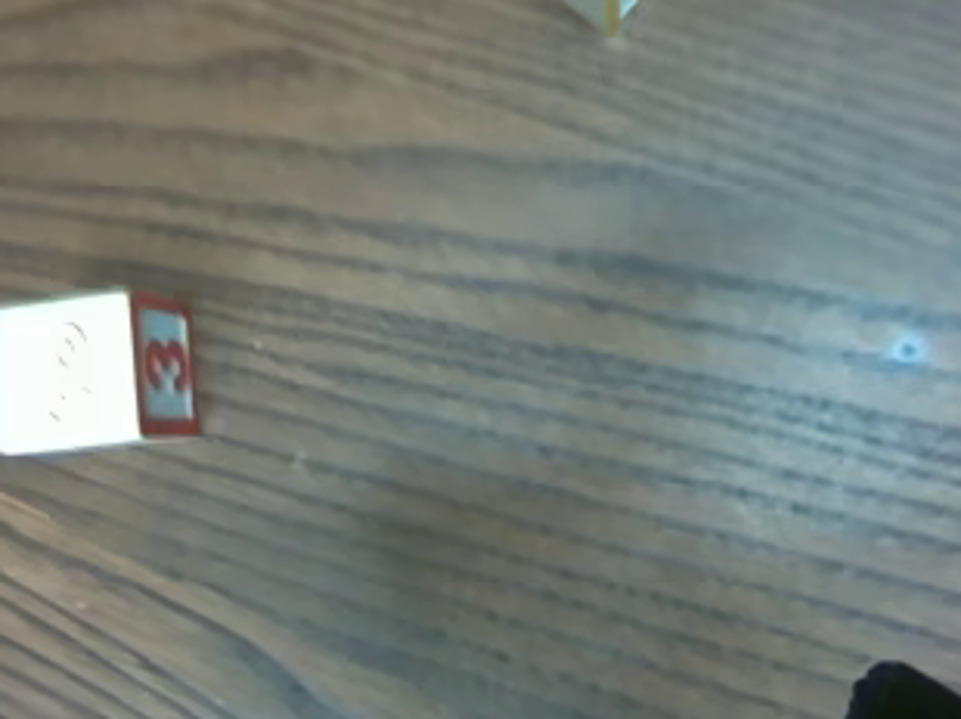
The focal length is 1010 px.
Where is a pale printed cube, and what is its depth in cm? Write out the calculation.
Position in the image: (85, 351)
Opposite edges: (83, 294), (98, 448)
Size in pixels = sqrt((98 - 83)^2 + (448 - 294)^2) = 155 px
True size: about 3.0 cm
Depth = focal length * true size / size in pixels = 1010 * 3.0 / 155 = 19.5 cm
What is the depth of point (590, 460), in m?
0.207
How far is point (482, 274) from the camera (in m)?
0.213
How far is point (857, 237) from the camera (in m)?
0.201
